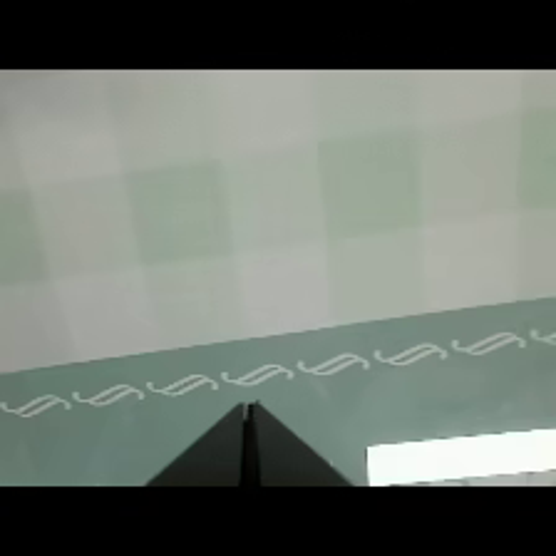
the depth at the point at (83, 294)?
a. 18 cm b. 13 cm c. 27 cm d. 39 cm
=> c. 27 cm
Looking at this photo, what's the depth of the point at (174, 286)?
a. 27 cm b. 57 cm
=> a. 27 cm
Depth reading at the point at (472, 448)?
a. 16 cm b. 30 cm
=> b. 30 cm
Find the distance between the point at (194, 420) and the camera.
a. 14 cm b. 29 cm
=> b. 29 cm
